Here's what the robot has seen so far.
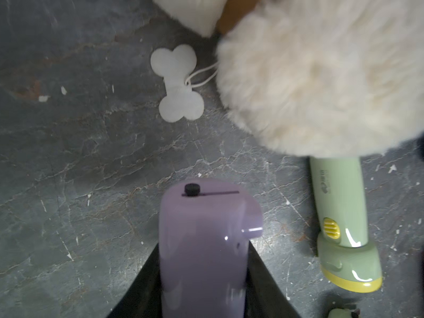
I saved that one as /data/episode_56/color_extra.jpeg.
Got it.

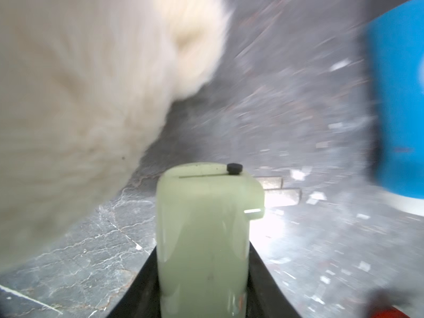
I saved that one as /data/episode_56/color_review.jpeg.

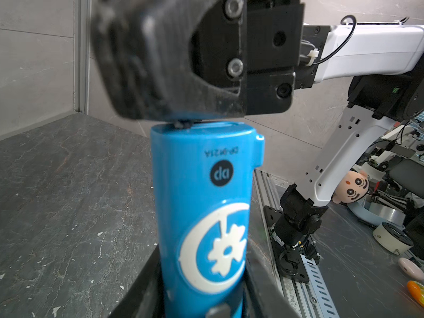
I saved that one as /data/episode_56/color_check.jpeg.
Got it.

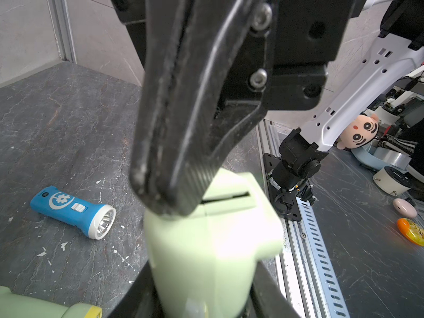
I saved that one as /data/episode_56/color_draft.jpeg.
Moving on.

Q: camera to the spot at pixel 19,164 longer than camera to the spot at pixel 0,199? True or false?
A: true
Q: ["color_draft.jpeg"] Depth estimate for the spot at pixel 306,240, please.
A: The depth is 40.5 centimetres.
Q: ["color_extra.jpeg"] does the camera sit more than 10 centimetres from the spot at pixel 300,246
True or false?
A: true
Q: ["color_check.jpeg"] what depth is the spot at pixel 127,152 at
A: Maybe 55.7 centimetres.
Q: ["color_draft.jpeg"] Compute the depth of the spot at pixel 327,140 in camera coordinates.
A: Maybe 35.3 centimetres.
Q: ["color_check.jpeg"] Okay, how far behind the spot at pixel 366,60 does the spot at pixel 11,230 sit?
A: The spot at pixel 11,230 is farther by 5.0 centimetres.
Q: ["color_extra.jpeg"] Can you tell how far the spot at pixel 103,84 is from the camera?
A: It's about 13.1 centimetres away.
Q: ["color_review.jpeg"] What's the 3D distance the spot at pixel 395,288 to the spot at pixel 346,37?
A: Close to 20.2 centimetres.
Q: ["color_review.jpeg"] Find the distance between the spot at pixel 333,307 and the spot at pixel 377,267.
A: They're about 4.9 centimetres apart.
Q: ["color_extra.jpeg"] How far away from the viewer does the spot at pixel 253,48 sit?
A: It's 6.3 centimetres away.
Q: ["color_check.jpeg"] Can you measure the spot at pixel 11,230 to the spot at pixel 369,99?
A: ~63.3 centimetres
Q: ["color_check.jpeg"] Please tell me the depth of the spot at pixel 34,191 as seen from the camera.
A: Roughly 34.5 centimetres from the viewpoint.
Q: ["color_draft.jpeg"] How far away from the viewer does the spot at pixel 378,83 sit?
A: 28.9 centimetres, roughly.
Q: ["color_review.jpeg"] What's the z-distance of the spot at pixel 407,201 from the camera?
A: Somewhere near 12.2 centimetres.
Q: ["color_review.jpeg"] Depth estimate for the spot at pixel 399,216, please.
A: 15.3 centimetres, roughly.
